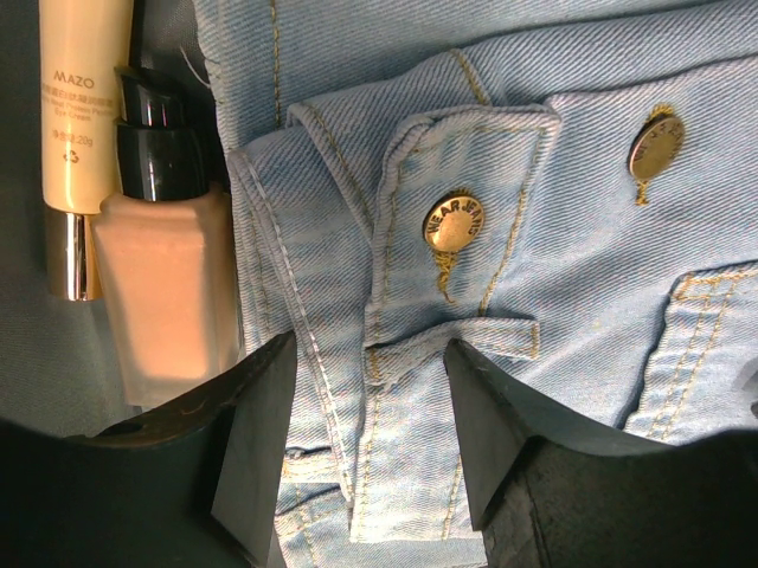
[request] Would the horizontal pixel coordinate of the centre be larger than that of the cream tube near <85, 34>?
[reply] Yes.
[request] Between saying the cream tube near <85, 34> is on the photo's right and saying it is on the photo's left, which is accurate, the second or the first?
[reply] The second.
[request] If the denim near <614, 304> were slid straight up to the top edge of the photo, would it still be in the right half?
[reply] Yes.
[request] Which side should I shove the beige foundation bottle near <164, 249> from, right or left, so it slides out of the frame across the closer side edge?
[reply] Right.
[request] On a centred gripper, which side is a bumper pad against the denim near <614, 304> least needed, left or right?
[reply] Left.
